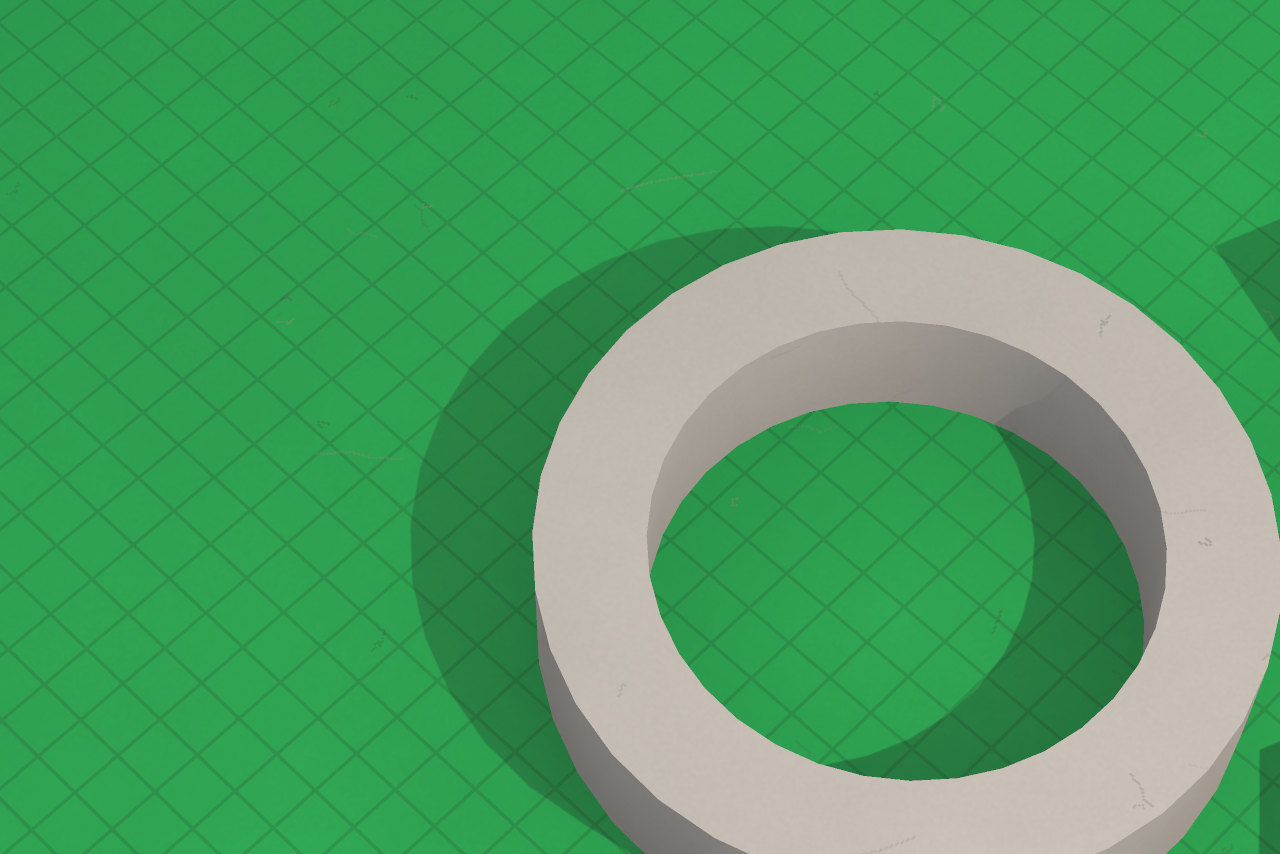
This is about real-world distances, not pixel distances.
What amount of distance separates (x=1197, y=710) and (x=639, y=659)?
0.080 meters

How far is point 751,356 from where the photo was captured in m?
0.496

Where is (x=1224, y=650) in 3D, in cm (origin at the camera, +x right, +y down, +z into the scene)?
(8.4, 3.2, 47.1)

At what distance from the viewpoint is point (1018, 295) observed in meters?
0.501

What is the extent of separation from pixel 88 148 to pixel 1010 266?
155mm

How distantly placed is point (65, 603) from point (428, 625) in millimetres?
56

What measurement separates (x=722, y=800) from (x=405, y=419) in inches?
3.66

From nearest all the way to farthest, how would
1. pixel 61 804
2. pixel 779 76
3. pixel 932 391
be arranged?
1. pixel 61 804
2. pixel 932 391
3. pixel 779 76

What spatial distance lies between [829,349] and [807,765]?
2.86 inches

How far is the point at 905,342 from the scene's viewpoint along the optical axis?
0.504 m

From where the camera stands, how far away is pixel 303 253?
1.749 ft

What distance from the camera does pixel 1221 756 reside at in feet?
1.531

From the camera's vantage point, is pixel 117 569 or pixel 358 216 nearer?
pixel 117 569

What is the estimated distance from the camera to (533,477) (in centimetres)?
51.2

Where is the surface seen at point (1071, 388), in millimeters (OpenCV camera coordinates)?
(65, -6, 495)

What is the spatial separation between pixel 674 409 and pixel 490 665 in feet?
0.157

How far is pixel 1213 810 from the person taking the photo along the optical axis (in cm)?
48.5

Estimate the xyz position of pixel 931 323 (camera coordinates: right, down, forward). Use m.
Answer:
(0.044, -0.016, 0.499)

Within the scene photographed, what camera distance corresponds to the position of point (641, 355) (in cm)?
49.6

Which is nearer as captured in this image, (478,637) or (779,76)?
(478,637)

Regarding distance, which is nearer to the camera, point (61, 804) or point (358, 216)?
point (61, 804)

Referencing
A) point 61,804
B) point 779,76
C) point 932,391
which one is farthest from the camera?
point 779,76

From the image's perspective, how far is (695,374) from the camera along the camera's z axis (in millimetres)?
494
